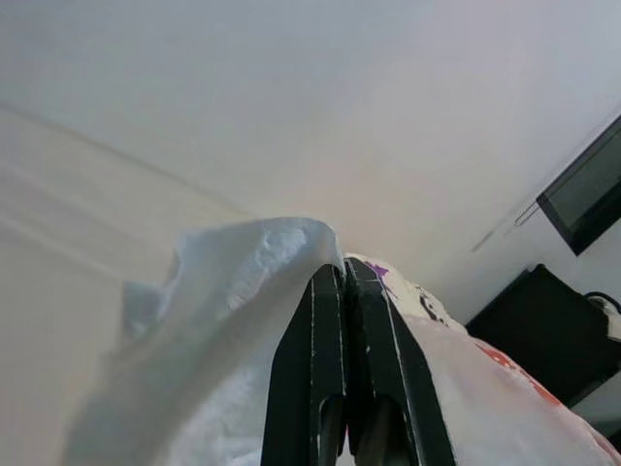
depth reading for pixel (597,116) ... 1027 mm
depth to pixel (323,305) ... 84 mm
deeper object, pixel (277,128) vs pixel (497,229) ... pixel (497,229)
pixel (380,306)-to-pixel (394,73) depth gap ... 757 mm
depth to pixel (22,223) ... 457 mm
pixel (323,305) → pixel (380,306) length ... 12 mm
